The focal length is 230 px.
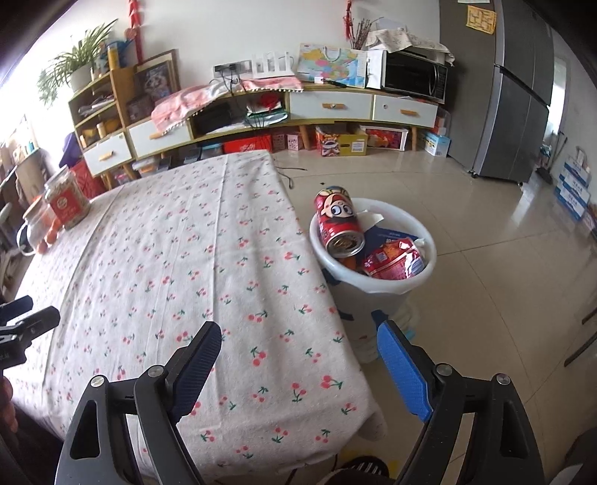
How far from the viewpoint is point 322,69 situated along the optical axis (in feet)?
3.334

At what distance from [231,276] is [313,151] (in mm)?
1219

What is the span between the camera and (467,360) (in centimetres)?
45.0

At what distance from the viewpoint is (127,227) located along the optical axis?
33.6 centimetres

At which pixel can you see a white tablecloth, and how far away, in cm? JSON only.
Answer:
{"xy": [179, 261], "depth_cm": 27.1}

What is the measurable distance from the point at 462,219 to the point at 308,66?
47.36 inches

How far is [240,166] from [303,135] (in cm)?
93.6

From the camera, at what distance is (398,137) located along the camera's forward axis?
4.091ft

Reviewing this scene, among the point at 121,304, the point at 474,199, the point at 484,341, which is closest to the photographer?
the point at 121,304

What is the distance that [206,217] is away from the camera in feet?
1.083

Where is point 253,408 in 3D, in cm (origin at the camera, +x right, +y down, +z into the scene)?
(-3.7, 11.7, 15.5)

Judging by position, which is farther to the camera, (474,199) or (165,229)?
(474,199)

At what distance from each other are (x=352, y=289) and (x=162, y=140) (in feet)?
4.283

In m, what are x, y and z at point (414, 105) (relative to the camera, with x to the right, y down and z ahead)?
(0.700, -0.961, 1.034)

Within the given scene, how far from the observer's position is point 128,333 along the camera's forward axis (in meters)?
0.201

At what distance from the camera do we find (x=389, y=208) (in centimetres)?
36.5

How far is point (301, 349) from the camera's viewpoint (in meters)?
0.199

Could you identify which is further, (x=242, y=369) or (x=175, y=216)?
(x=175, y=216)
